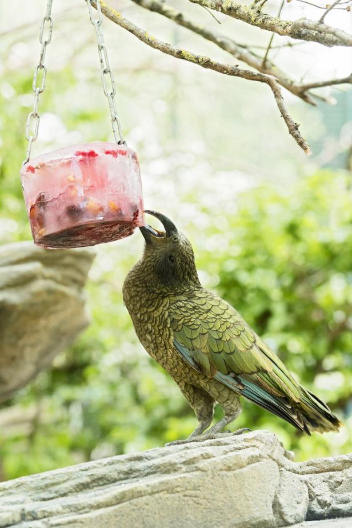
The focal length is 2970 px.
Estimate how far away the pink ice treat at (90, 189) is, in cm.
364.6
